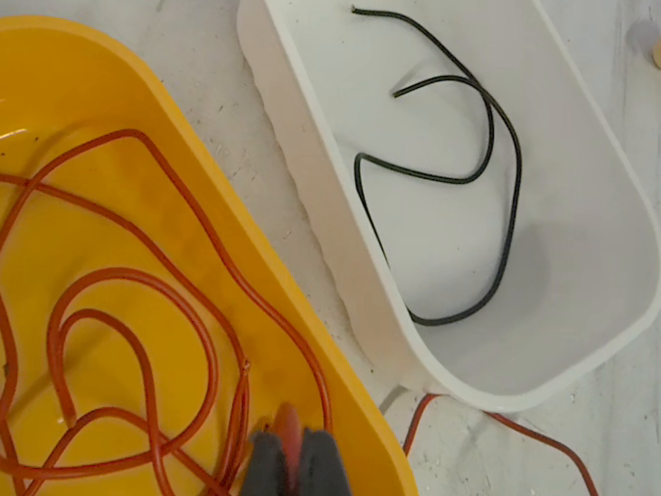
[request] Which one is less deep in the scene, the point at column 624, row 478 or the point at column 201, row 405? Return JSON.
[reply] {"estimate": "point at column 201, row 405"}
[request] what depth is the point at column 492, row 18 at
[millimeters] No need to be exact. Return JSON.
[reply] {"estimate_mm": 349}
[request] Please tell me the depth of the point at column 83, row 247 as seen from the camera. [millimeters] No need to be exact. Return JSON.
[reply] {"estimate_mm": 260}
